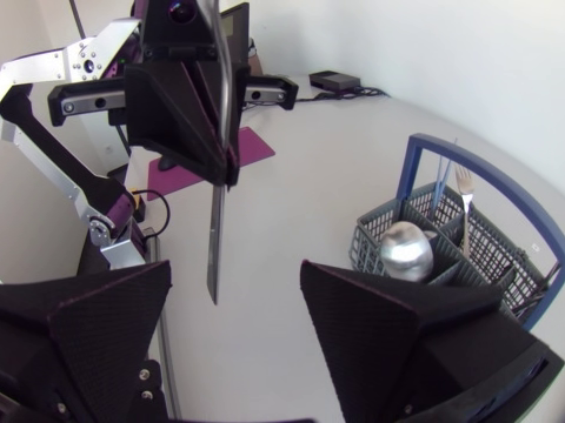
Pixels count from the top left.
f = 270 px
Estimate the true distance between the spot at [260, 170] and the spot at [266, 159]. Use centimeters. Looks like 5.7 cm.
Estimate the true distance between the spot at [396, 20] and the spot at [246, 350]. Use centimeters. Looks like 100.5 cm.
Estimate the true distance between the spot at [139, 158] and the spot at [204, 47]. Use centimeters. Looks like 85.0 cm.
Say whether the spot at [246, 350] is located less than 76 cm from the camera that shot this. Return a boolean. True
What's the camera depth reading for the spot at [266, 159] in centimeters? I'd estimate 67.4 cm.
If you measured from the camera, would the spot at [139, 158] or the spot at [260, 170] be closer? The spot at [260, 170], I think.
